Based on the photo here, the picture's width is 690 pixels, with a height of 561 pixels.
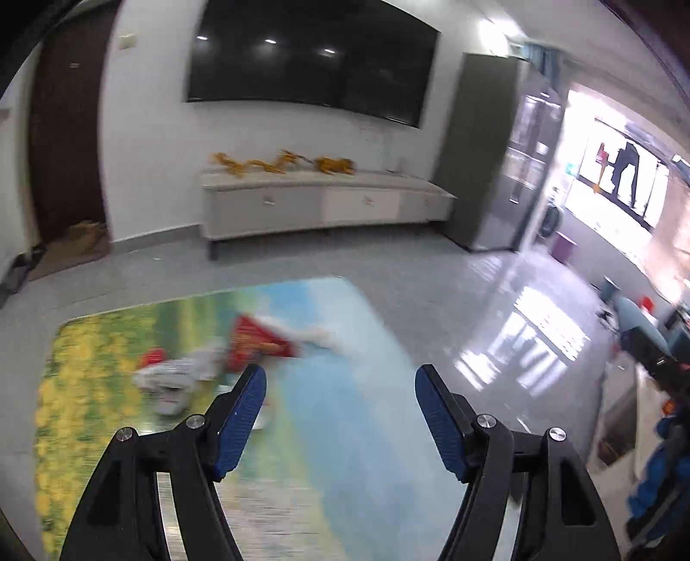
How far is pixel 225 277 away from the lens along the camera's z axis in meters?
1.172

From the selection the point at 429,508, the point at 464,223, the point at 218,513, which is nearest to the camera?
the point at 218,513

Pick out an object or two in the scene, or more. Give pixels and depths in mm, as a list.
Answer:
- table (354,431): 280 mm
- crumpled white tissue (327,337): 387 mm
- red wrapper (255,345): 297 mm

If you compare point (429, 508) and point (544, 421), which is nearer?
point (429, 508)

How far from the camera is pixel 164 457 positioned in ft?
0.193

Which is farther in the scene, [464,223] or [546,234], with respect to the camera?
[546,234]

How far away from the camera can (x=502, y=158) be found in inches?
56.48

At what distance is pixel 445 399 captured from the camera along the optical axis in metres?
0.087

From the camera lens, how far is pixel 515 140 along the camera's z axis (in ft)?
4.423

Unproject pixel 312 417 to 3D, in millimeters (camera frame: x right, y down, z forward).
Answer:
(-32, 135, 286)

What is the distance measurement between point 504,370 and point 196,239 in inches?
69.53

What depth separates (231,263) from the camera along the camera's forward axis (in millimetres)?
1262

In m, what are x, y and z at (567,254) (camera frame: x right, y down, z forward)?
(3.013, -0.603, 2.528)

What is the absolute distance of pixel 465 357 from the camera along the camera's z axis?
1.047 metres

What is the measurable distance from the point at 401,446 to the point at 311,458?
0.345 ft

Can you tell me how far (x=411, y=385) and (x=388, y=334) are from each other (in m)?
0.096

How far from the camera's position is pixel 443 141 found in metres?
1.811

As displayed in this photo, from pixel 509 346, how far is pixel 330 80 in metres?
1.723
